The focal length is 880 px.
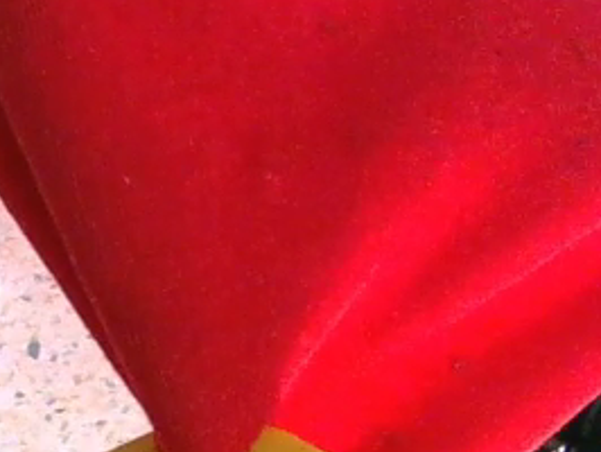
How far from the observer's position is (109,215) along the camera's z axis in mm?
94

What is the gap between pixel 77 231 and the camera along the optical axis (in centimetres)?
9.5

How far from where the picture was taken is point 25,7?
0.100 m

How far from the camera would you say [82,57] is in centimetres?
10.0

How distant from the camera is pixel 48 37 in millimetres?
99

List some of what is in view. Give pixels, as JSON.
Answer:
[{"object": "cloth", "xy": [358, 71]}]

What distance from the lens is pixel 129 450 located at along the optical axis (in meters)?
0.085

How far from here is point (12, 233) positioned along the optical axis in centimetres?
19.0

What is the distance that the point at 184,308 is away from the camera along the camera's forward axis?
0.092m
